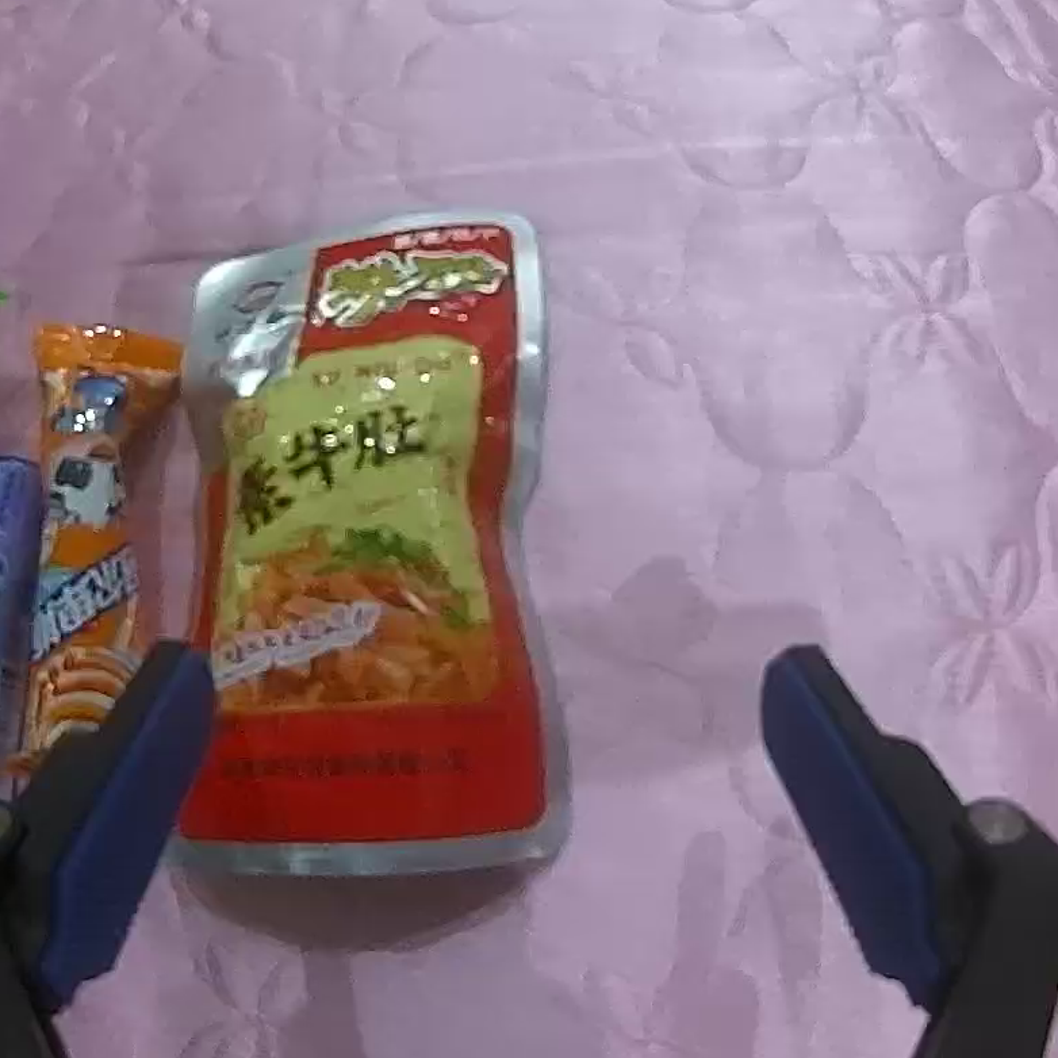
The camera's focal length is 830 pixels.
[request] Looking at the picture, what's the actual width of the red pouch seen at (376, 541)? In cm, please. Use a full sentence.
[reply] The true width of the red pouch seen at (376, 541) is 6.1 cm.
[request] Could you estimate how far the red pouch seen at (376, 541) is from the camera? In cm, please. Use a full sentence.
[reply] Measured from the camera, the red pouch seen at (376, 541) is 14.2 cm away.
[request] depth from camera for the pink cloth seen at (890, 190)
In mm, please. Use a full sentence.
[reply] The estimated depth of the pink cloth seen at (890, 190) from the camera is 184 mm.
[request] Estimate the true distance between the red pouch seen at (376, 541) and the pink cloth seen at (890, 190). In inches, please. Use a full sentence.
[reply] Going straight from the red pouch seen at (376, 541) to the pink cloth seen at (890, 190) covers 5.9 in.
